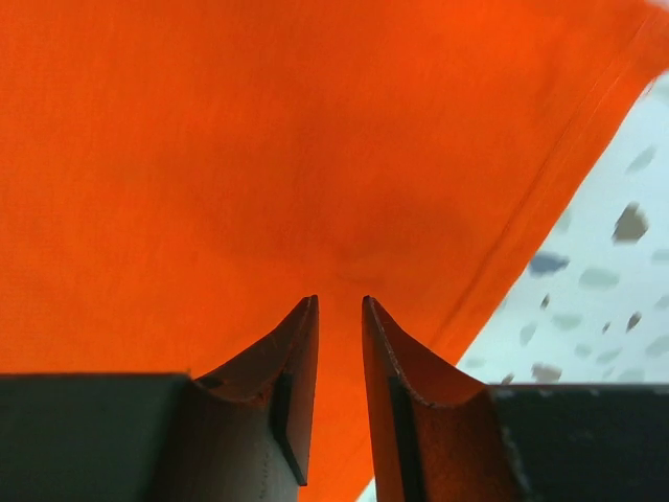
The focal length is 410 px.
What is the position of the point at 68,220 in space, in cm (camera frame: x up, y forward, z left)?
(1.3, 14.7, 9.9)

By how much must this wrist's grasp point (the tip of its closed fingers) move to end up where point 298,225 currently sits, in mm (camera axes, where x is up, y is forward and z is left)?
(30, 9, 16)

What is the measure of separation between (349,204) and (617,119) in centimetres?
10.6

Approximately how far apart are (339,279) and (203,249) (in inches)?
2.18

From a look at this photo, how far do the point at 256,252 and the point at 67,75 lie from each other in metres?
0.08

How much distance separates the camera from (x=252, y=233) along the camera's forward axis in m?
0.16

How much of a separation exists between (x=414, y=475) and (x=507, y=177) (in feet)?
0.42

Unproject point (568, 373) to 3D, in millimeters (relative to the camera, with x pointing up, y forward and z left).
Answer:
(-63, 222, -122)

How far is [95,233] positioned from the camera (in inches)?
5.92

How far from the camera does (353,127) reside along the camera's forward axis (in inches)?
5.59

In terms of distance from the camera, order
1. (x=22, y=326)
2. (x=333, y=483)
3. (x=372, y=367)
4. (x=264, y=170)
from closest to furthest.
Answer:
1. (x=372, y=367)
2. (x=264, y=170)
3. (x=22, y=326)
4. (x=333, y=483)

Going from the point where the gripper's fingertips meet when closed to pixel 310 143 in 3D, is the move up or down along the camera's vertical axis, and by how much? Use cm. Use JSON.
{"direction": "up", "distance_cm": 5.8}

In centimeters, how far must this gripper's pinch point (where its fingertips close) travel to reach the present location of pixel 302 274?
2.7

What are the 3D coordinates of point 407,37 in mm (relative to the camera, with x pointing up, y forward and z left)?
(70, 130, -21)

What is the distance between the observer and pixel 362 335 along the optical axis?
0.572 ft

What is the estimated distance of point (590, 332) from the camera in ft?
0.68

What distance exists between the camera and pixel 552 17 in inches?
5.20

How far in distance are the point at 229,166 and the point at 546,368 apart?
0.620ft

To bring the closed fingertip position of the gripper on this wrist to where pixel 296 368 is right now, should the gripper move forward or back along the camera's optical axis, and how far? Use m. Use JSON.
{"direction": "back", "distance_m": 0.057}

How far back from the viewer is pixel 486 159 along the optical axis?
0.15 meters

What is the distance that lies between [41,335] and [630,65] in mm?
251

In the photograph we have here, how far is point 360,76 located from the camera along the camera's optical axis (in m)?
0.14

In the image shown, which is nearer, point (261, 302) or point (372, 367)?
point (372, 367)

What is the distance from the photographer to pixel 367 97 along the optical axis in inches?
5.43

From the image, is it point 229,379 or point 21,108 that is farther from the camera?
point 21,108

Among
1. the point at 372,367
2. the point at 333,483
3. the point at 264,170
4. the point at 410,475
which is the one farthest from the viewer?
the point at 333,483

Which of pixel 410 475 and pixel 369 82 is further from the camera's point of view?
pixel 369 82
